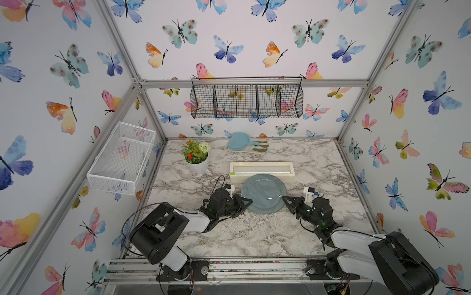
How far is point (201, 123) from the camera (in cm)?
119.3
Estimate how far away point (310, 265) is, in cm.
75.7
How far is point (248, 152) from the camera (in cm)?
115.6
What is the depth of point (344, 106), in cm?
107.1
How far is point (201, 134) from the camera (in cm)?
124.8
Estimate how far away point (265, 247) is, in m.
0.81
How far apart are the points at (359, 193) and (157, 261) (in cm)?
100.6
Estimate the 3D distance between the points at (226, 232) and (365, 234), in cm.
55.1
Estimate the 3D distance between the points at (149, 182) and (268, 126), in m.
0.80
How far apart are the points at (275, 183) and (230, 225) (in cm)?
29.5
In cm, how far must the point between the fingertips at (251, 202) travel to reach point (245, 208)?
7.7
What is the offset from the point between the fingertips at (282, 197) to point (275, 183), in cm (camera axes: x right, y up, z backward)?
-2.2, 5.6, -5.6
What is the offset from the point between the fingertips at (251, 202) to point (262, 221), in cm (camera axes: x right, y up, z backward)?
5.3, -9.5, -1.9
